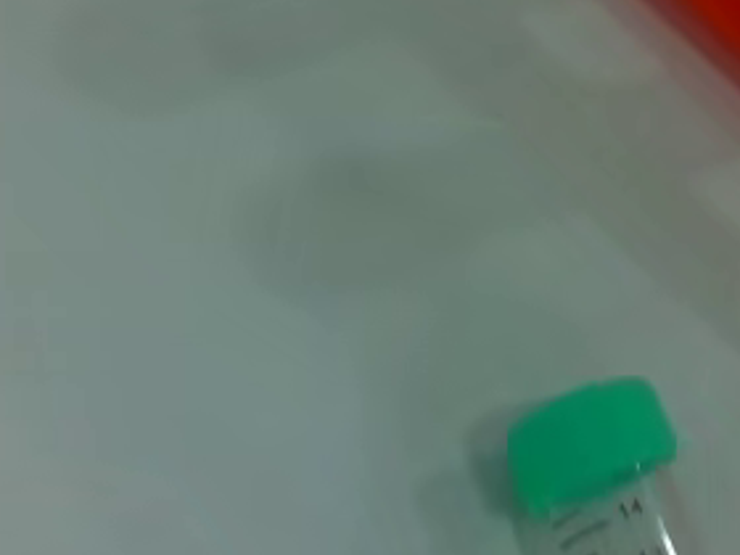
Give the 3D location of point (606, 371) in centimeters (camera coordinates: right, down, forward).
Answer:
(3.2, 1.3, 21.6)

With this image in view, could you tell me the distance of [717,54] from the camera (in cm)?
24.4

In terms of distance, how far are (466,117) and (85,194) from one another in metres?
0.054

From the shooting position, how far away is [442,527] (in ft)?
0.656

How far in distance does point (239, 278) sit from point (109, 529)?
3.6cm

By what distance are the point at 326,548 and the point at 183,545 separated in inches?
0.67

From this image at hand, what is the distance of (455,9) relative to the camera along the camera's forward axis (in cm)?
23.4

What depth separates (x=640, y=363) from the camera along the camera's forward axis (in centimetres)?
21.8

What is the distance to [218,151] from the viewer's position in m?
0.214

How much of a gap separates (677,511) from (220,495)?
5.5 centimetres

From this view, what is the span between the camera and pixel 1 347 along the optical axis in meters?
0.195

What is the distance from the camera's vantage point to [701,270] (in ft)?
0.744

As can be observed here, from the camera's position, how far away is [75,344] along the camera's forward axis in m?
0.197

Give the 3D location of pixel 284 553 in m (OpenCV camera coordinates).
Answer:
(-0.010, 0.033, 0.193)

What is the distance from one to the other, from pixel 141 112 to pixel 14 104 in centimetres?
1.6

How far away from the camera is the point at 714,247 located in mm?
229

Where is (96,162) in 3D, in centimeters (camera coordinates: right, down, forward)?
(-3.5, -1.5, 20.8)

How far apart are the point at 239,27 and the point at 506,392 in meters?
0.062
